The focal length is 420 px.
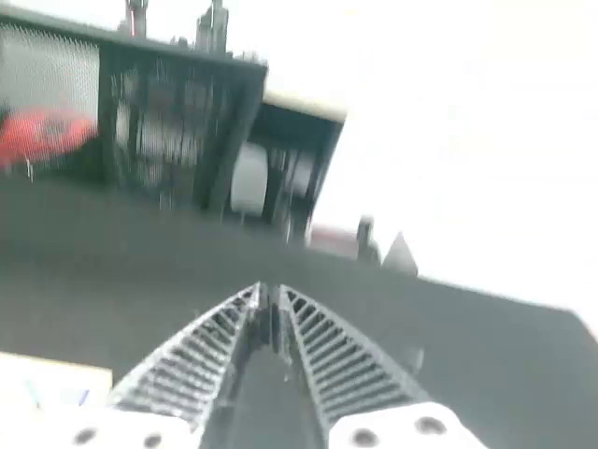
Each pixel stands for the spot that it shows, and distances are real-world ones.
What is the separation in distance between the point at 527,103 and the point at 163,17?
3.339 ft

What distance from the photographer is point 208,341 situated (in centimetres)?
9.4

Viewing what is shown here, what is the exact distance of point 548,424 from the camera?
1.257 ft

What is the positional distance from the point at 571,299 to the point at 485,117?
55.9 centimetres

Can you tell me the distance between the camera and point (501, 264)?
4.284ft

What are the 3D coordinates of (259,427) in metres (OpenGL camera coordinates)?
(-0.025, -0.154, -0.315)

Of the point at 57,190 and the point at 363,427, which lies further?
the point at 57,190

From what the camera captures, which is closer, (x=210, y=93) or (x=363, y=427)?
(x=363, y=427)

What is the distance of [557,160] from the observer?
1194 millimetres

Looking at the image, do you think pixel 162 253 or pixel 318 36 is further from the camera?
pixel 318 36

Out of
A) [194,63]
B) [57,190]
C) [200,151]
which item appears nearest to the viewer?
[57,190]

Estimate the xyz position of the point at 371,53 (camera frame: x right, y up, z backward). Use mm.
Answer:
(234, 496, -1286)

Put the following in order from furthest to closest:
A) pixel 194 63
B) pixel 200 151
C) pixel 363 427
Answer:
pixel 200 151 → pixel 194 63 → pixel 363 427

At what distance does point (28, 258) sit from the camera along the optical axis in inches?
15.78

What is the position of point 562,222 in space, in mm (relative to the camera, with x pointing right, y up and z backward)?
(748, -11, -1188)

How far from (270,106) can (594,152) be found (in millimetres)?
868

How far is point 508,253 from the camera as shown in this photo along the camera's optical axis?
51.21 inches

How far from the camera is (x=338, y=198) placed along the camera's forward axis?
1535 mm

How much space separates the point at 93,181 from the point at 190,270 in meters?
0.461

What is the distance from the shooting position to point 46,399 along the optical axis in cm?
29.3

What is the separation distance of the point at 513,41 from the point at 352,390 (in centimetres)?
135.3

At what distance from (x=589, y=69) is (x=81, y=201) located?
1.264 m

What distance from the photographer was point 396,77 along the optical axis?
1.306 m
